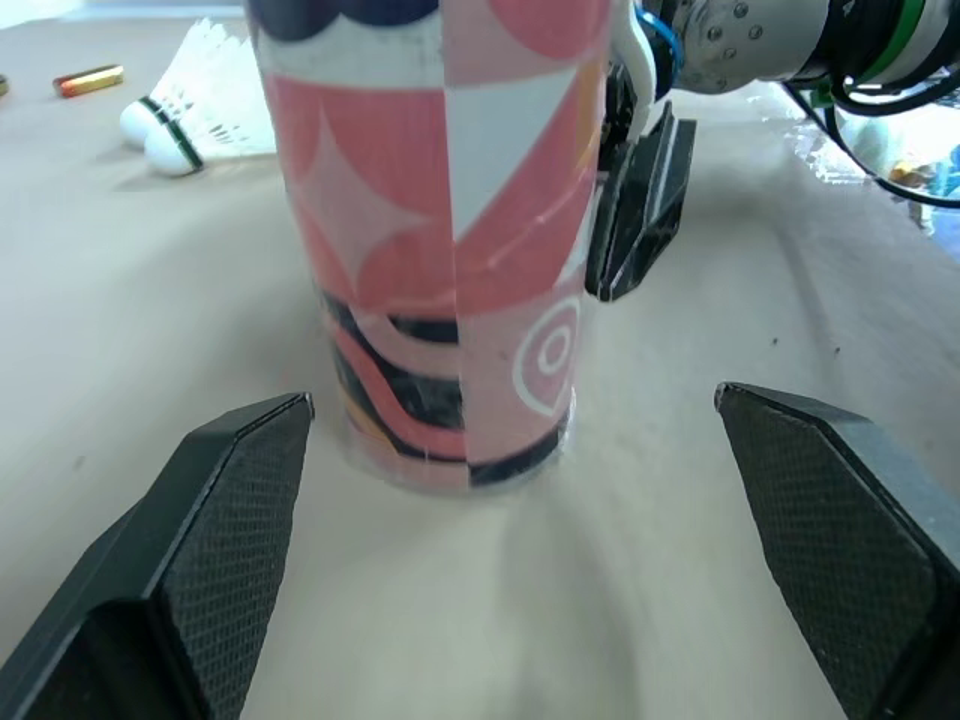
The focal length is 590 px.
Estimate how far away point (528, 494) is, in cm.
14.2
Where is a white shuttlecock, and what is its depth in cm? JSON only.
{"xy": [207, 51], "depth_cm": 33.3}
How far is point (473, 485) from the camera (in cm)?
14.2
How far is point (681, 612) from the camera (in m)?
0.12
